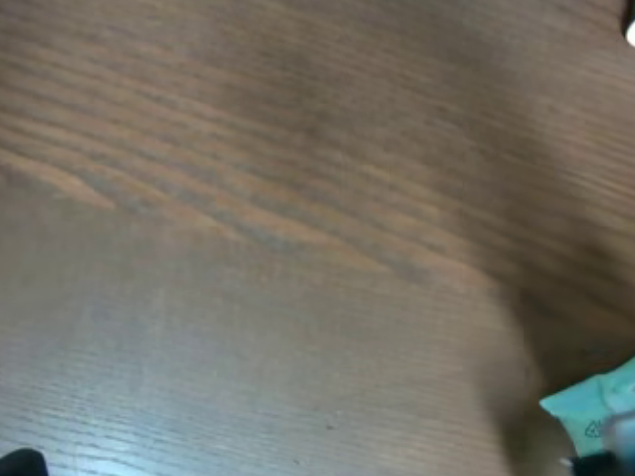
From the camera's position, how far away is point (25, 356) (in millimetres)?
338

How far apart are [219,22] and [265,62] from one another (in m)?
0.035

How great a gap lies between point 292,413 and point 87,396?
0.112m

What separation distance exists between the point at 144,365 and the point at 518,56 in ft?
0.961

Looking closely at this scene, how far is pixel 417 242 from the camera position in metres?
0.372

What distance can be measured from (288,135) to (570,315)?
0.205m

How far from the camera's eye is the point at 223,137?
0.363m

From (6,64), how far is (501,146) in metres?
0.289

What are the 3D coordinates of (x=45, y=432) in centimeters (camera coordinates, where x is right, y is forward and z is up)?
(-14.6, 33.5, -10.5)

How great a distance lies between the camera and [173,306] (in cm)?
35.0

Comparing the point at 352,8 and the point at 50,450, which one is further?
the point at 352,8

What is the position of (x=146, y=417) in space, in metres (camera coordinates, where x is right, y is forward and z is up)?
(-0.094, 0.342, -0.099)

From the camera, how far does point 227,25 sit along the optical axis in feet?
1.214

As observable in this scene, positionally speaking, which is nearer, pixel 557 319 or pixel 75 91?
pixel 75 91

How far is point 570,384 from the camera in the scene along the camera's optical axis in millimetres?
375

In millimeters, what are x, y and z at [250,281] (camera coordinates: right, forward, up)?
(-38, 357, -25)

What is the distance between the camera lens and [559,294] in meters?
0.380

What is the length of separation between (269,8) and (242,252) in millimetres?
145

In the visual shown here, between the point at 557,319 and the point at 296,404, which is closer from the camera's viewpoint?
the point at 296,404

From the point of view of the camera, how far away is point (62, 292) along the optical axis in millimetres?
343

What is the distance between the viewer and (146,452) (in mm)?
340
